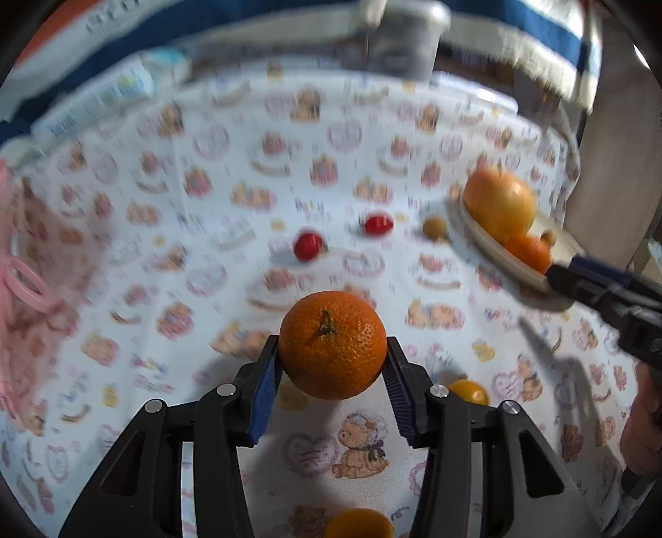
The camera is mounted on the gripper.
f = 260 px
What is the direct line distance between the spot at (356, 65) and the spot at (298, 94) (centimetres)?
13.9 cm.
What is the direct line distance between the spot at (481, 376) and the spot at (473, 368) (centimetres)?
0.8 cm.
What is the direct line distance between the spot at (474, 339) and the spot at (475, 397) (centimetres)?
6.0 cm.
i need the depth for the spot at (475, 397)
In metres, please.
0.109 m.
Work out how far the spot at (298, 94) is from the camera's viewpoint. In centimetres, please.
18.9 cm.
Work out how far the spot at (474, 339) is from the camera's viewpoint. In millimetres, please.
159 mm.
